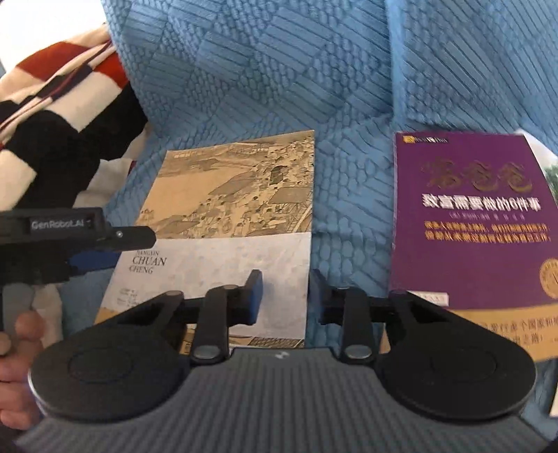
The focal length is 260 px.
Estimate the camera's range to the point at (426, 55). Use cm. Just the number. 15.7
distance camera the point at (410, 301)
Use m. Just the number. 0.077
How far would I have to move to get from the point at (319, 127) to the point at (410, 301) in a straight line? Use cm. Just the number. 20.9
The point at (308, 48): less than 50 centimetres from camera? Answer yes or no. yes
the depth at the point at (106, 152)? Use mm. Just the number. 286
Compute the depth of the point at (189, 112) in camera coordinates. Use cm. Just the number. 28.8
